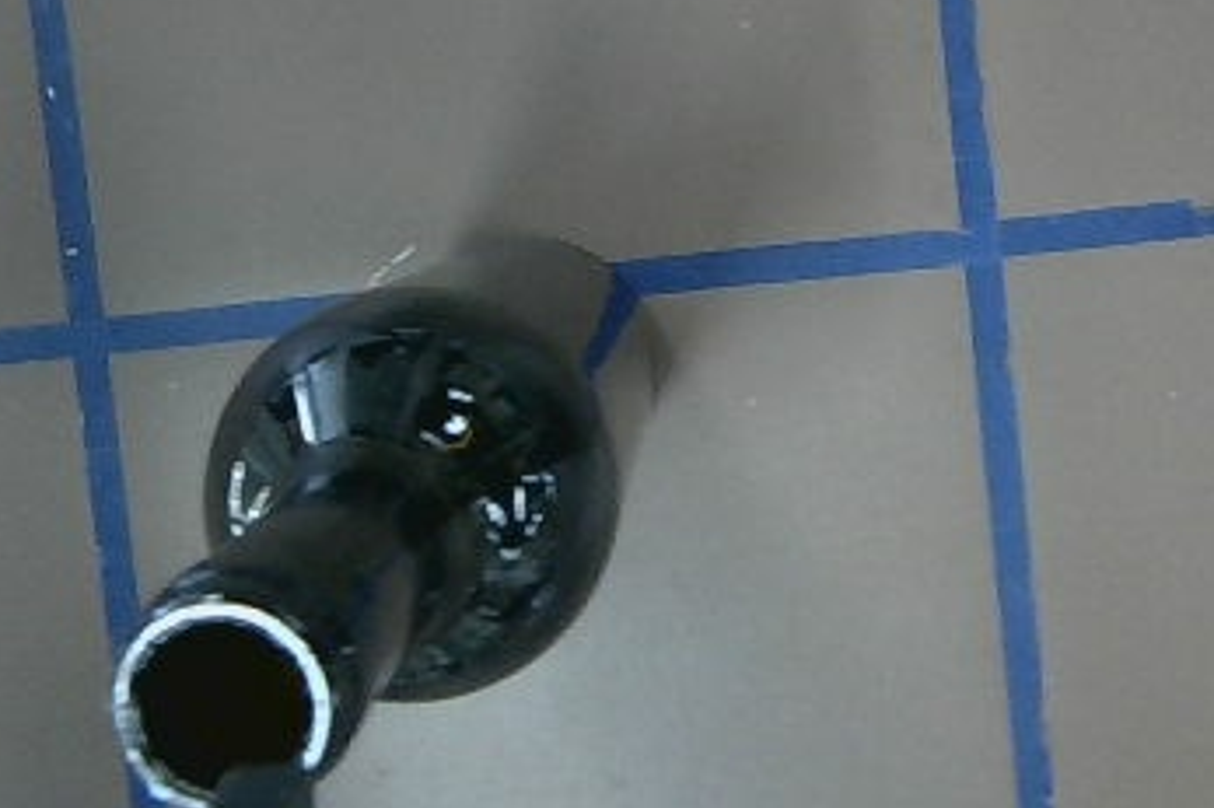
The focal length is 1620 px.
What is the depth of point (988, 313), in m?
0.423
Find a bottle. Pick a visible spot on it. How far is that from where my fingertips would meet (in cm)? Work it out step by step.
Where the fingertips would meet: pixel (802, 793), depth ≈ 16.0 cm
Bottle: pixel (411, 466), depth ≈ 25.0 cm
Forward = object depth - fingertip depth = 25.0 - 16.0 = 9.0 cm
Right of the fingertips ≈ -5.4 cm
Down from the fingertips ≈ -1.7 cm
Straight-line distance = √(forward² + right² + down²) = √(9.0² + (-5.4)² + (-1.7)²) = 10.6 cm
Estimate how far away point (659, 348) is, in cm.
42.9
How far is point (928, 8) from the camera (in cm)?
42.0
